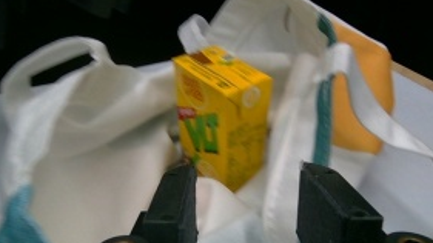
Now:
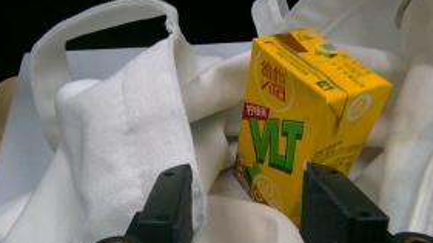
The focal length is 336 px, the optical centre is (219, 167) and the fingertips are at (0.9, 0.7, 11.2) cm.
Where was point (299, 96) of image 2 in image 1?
[209, 95]
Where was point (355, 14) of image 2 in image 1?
[256, 27]
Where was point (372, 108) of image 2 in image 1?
[262, 96]
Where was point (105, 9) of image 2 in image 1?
[51, 48]
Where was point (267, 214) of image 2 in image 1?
[206, 182]
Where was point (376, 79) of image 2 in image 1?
[260, 75]
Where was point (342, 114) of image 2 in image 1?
[240, 103]
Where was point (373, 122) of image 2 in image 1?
[267, 106]
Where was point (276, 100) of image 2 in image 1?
[197, 101]
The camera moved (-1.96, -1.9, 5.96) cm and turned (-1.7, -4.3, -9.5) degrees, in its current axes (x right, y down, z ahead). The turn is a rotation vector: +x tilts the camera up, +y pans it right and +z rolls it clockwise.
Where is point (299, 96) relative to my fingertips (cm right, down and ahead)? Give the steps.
Match in image 1: (209, 95)
Lens distortion: small
With the camera's turn undone = (209, 95) rotated by (1.7, 4.3, 9.5) degrees = (247, 86)
Disparity in x = 247 - 299 = -52 px
Pixels from centre = 247 - 219 = 28 px
Depth = (focal length * move right - pixels from centre * move ahead) / disparity = (336 * (-1.96) - 28 * 5.96) / (-52) = (-658.56 - 166.88) / (-52) = -825.44 / (-52) = 15.9 cm
Right of the camera = (x - centre x) * depth / focal length = (299 - 219) * 15.9 / 336 = 3.8 cm
Down from the camera = (y - centre y) * depth / focal length = (96 - 167) * 15.9 / 336 = -3.4 cm
Offset = (right, down, depth) - fingertips = (3.8, -3.4, 15.9) - (0.9, 0.7, 11.2) = (2.9, -4.1, 4.7) cm
Between the fingers? no
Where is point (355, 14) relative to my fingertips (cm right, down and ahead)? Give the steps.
Match in image 1: (256, 27)
Lens distortion: small
With the camera's turn undone = (256, 27) rotated by (1.7, 4.3, 9.5) degrees = (306, 24)
Disparity in x = 306 - 355 = -49 px
Pixels from centre = 306 - 219 = 87 px
Depth = (focal length * move right - pixels from centre * move ahead) / disparity = (336 * (-1.96) - 87 * 5.96) / (-49) = (-658.56 - 518.52) / (-49) = -1177.08 / (-49) = 24.0 cm
Right of the camera = (x - centre x) * depth / focal length = (355 - 219) * 24.0 / 336 = 9.7 cm
Down from the camera = (y - centre y) * depth / focal length = (14 - 167) * 24.0 / 336 = -10.9 cm
Offset = (right, down, depth) - fingertips = (9.7, -10.9, 24.0) - (0.9, 0.7, 11.2) = (8.8, -11.6, 12.8) cm
Between the fingers? no
